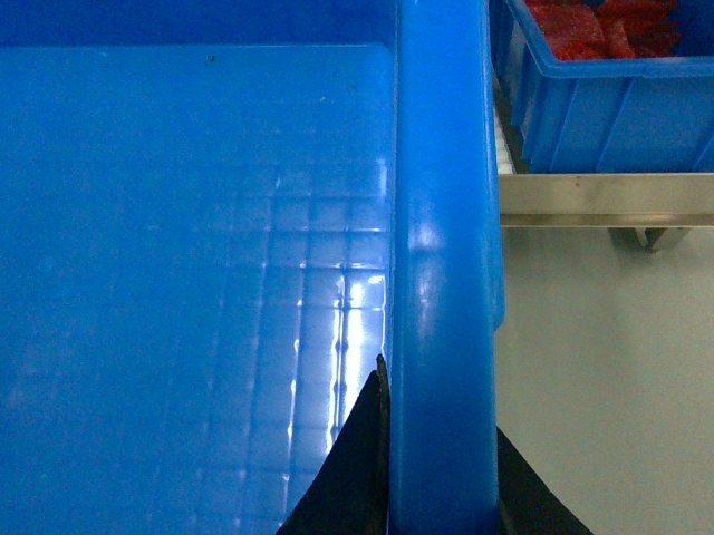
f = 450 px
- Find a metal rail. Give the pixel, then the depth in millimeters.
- (608, 201), 666 millimetres
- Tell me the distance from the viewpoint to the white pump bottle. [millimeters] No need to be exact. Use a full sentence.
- I can't spot any white pump bottle.
